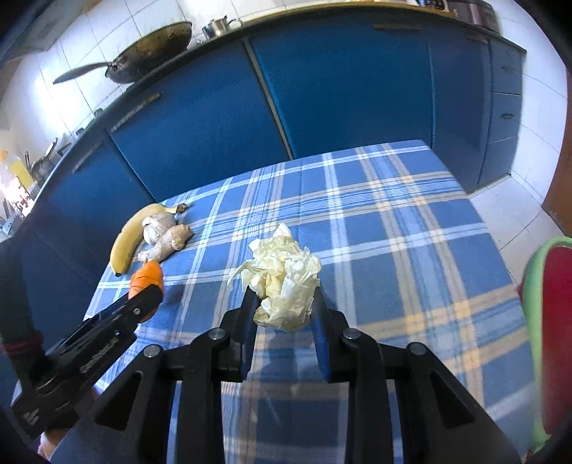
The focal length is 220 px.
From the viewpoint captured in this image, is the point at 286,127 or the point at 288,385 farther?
the point at 286,127

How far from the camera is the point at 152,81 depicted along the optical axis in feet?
1.034

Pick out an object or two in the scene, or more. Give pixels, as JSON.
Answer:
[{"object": "crumpled pale tissue", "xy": [282, 282]}]

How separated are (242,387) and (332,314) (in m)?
0.098

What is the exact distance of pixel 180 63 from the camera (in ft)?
1.005

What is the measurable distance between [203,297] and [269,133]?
40.4 cm

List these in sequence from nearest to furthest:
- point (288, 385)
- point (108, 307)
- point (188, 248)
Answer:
point (288, 385) → point (108, 307) → point (188, 248)

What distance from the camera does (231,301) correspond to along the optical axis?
0.601 feet

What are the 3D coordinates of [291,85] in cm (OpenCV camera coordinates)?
(1.4, -32.6, 39.3)

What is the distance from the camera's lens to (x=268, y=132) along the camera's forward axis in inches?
18.32

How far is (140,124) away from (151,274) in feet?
1.349

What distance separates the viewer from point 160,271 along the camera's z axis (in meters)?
0.181

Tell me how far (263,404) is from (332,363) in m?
0.093

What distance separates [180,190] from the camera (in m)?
0.520

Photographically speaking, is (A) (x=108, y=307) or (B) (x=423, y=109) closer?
(A) (x=108, y=307)

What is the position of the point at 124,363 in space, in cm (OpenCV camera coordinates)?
(-17.8, 14.1, 16.4)

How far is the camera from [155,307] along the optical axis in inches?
6.19

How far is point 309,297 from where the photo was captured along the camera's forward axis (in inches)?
4.33
